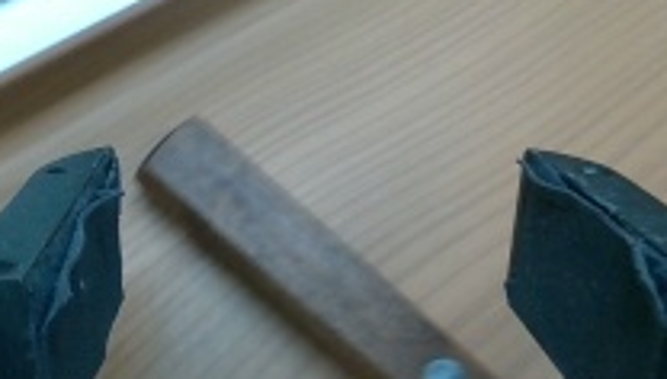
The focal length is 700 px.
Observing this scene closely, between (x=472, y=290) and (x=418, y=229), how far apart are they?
1.5 centimetres

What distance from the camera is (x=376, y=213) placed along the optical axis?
0.134m

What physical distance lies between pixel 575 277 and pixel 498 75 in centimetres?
7.2

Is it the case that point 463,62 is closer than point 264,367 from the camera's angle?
No

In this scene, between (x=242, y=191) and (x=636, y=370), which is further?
(x=242, y=191)

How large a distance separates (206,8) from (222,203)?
0.043 meters

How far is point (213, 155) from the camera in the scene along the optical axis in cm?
12.8

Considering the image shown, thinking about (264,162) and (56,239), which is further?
(264,162)

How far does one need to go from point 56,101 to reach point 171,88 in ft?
0.074

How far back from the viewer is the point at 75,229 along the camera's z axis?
0.251 ft

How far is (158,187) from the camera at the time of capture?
124 mm

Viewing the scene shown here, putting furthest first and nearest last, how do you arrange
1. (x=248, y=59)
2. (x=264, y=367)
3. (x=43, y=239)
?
1. (x=248, y=59)
2. (x=264, y=367)
3. (x=43, y=239)

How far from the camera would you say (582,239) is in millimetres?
88

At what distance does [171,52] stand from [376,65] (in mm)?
43

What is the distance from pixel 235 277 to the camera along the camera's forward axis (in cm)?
12.3

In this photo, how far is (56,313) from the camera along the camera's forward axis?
6.9 centimetres

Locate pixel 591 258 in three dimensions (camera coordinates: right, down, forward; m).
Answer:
(0.030, 0.008, 0.087)

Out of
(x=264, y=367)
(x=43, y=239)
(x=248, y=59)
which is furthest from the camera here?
(x=248, y=59)

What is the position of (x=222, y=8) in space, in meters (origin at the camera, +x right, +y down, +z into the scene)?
(-0.023, -0.038, 0.143)

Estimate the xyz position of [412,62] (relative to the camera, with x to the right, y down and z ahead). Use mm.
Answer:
(16, -27, 150)

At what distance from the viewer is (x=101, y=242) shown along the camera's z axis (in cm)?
8.4

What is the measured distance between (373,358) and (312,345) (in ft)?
0.035

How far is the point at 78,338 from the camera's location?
7.6 cm
